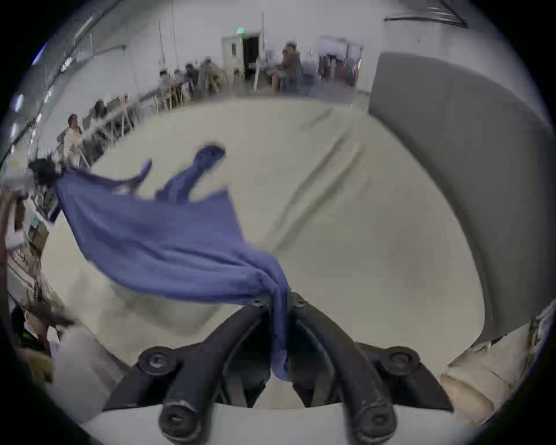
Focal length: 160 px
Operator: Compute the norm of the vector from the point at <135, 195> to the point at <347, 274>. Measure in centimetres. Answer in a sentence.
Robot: From the point at <135, 195> to the point at <347, 274> it is 62.6 centimeters.
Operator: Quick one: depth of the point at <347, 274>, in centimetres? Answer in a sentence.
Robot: The point at <347, 274> sits 27.0 centimeters from the camera.
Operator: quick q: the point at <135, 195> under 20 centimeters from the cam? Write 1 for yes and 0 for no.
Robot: 0
